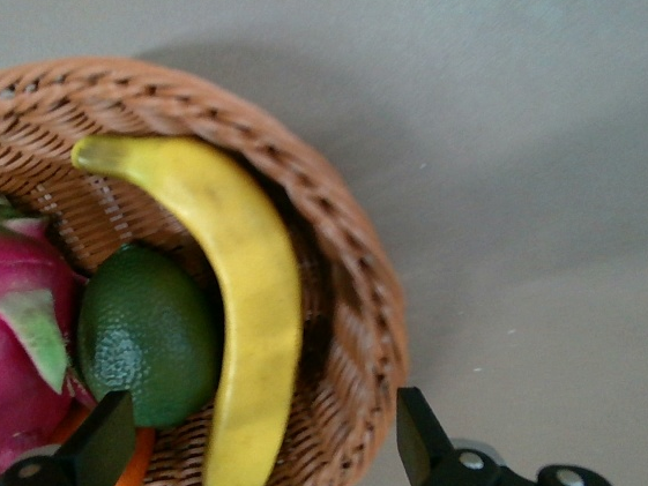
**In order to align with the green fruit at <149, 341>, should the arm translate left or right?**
left

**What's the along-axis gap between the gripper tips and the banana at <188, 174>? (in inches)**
1.2 in

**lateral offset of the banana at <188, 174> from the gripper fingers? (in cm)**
3.2 cm left

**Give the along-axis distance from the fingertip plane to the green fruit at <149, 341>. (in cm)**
2.6 cm

